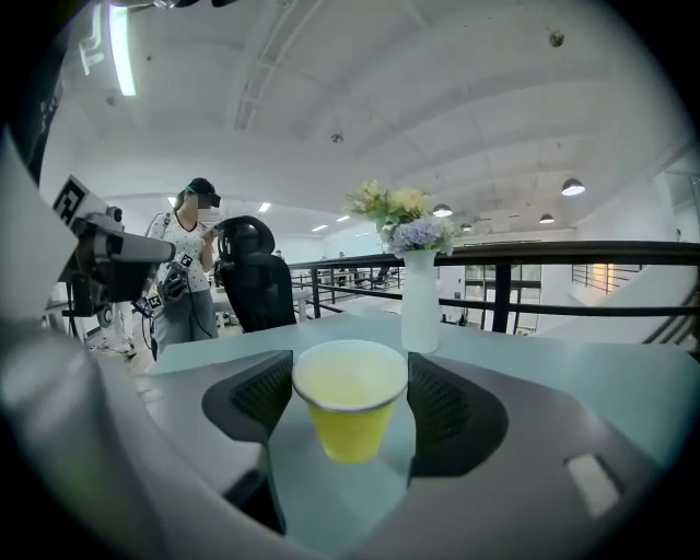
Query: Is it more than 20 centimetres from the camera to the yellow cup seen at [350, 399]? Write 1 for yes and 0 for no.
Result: 0
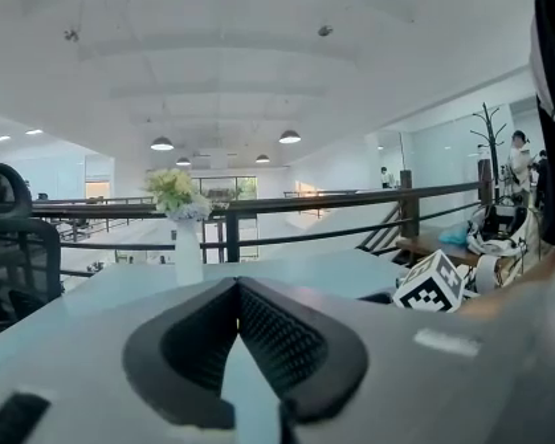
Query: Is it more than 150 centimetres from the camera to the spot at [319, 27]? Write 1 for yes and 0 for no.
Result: 1
